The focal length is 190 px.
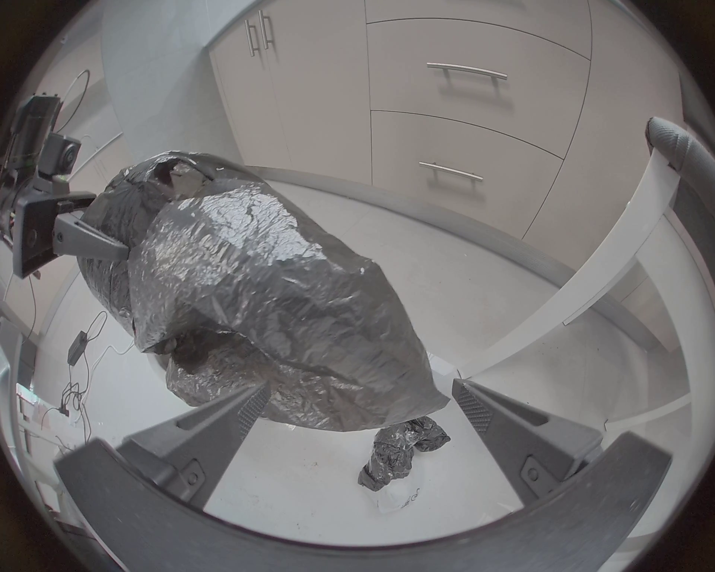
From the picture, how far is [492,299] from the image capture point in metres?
0.436

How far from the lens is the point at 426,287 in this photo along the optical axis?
469mm

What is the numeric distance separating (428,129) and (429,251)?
1.059ft

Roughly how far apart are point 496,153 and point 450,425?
553mm

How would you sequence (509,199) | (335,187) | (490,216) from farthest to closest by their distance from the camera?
(335,187) > (490,216) > (509,199)

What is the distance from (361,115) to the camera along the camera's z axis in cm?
40.1

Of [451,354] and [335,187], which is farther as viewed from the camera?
[335,187]

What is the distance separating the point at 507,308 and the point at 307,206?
76.2 centimetres

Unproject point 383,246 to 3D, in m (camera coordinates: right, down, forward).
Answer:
(0.078, -0.120, 0.562)

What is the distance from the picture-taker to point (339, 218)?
0.653 metres

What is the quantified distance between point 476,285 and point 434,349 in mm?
225

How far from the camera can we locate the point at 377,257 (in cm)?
54.3

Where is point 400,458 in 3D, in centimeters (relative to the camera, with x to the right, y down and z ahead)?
(5.7, 23.1, 20.2)

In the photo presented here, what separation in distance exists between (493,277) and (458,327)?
20.9 cm

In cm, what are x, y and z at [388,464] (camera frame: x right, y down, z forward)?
(4.2, 24.2, 20.4)

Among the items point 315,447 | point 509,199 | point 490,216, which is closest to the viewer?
point 315,447

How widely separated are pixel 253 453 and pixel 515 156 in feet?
2.586

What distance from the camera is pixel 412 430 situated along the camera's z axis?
0.238 metres

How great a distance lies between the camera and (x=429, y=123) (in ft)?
1.106

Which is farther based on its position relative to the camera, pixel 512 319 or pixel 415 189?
pixel 415 189

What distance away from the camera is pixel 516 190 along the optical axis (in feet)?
1.078

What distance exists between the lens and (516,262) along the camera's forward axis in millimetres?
497
